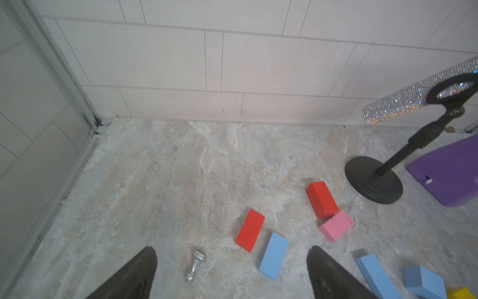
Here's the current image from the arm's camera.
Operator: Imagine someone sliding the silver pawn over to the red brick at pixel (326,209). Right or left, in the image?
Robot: Right
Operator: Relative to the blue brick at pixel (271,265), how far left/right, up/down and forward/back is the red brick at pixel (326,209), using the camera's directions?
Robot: Right 10.7 centimetres, up 6.4 centimetres, forward 4.6 centimetres
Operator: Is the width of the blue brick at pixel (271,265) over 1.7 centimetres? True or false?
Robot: True
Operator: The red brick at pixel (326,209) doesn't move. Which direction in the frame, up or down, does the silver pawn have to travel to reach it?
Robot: Up
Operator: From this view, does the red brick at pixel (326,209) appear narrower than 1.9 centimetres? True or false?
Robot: False
